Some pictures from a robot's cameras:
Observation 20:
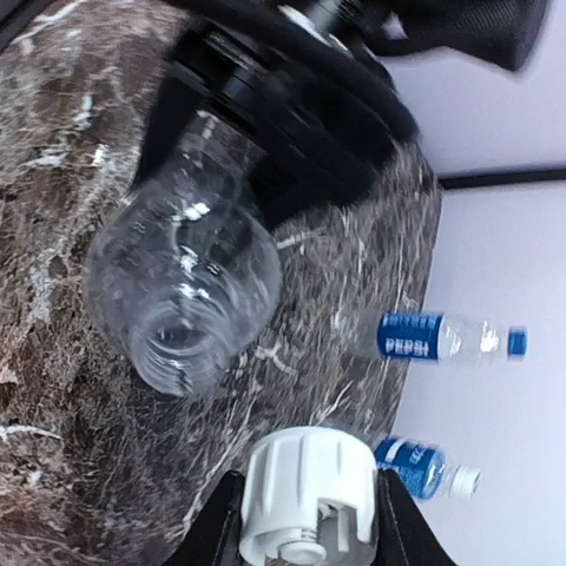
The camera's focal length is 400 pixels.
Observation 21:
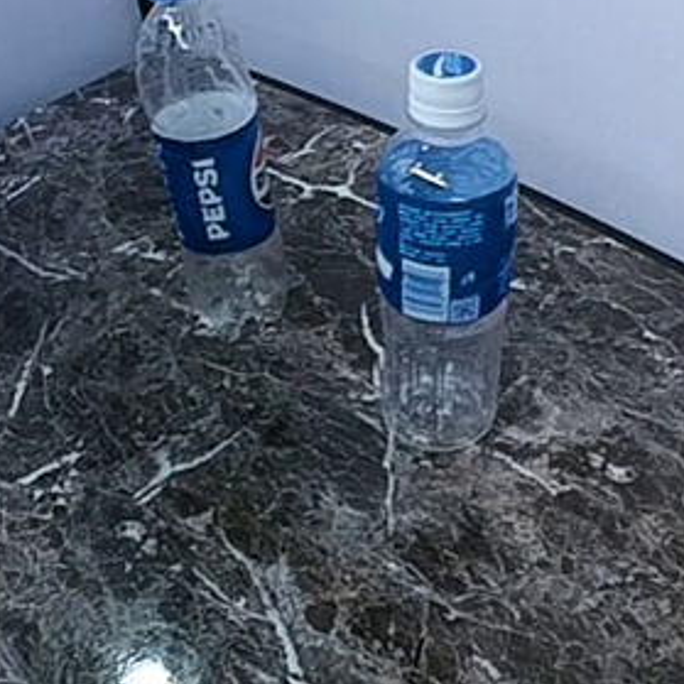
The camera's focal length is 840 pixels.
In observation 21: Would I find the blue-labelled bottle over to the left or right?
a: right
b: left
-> a
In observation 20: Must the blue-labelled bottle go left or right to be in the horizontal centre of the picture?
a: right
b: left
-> b
